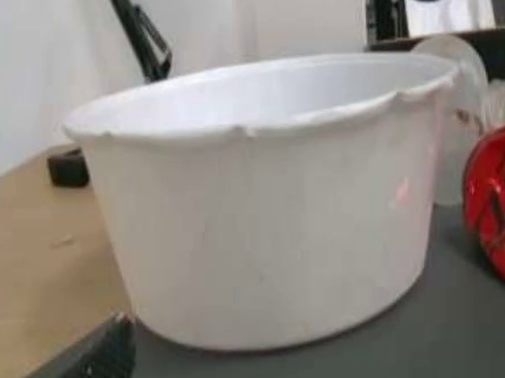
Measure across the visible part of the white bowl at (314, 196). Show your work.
Real size ≈ 18.2 cm
Edges: (109, 231), (433, 177)
Size in pixels = √((433 - 109)² + (231 - 177)²) = 328 px
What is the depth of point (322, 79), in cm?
43.9
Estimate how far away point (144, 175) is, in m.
0.265
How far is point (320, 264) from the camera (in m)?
0.279
